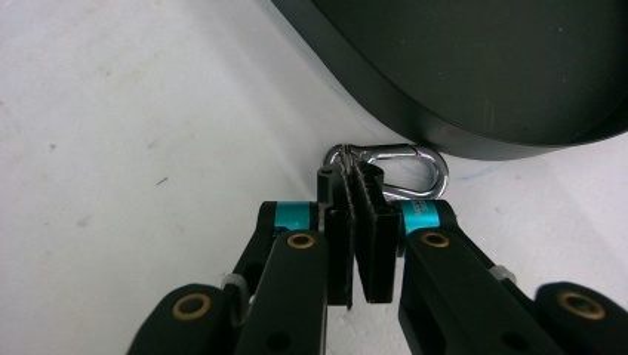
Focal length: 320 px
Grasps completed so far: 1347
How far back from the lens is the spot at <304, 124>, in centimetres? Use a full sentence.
The spot at <304, 124> appears at a camera distance of 13.0 centimetres.
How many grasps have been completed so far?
1347 grasps have been completed so far.
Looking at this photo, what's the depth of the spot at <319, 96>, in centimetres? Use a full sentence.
As far as I can tell, the spot at <319, 96> is 13.2 centimetres from the camera.
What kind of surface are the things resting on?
A white, slightly marked surface
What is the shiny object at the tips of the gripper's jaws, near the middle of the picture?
A silver metal carabiner
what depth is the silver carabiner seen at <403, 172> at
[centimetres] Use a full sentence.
The distance from the camera to the silver carabiner seen at <403, 172> is 12.9 centimetres.
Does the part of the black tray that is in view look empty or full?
The part of the tray in view looks empty.
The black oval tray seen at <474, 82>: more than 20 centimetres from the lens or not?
no
